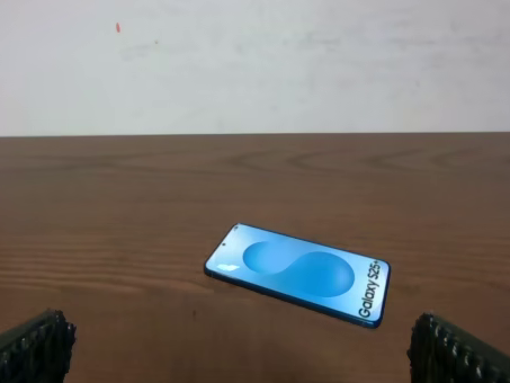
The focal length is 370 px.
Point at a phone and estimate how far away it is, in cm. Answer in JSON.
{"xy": [332, 281], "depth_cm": 31.6}
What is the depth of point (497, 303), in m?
0.30
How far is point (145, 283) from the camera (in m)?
0.33
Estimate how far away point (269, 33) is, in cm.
51.9
